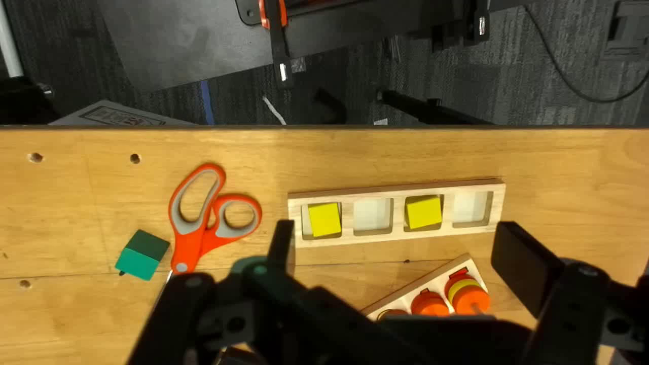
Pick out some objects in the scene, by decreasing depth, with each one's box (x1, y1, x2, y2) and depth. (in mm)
- cardboard box: [49, 100, 197, 126]; 1011 mm
- wooden peg board: [362, 253, 488, 320]; 400 mm
- orange disc: [411, 289, 450, 317]; 390 mm
- yellow disc: [447, 279, 480, 305]; 388 mm
- orange disc: [452, 285, 490, 315]; 375 mm
- wooden peg board: [288, 179, 506, 248]; 368 mm
- yellow cube: [406, 195, 442, 229]; 360 mm
- yellow cube: [308, 202, 341, 237]; 355 mm
- orange scissors: [168, 163, 262, 274]; 352 mm
- green cube: [115, 230, 170, 280]; 327 mm

